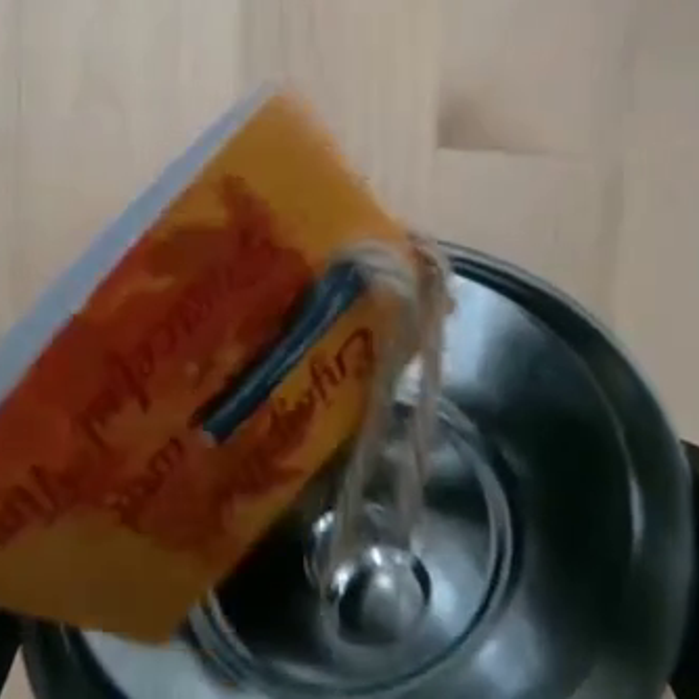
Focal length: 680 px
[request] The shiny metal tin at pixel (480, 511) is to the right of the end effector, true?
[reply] Yes.
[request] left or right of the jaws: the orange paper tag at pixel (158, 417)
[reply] I'm going with left.
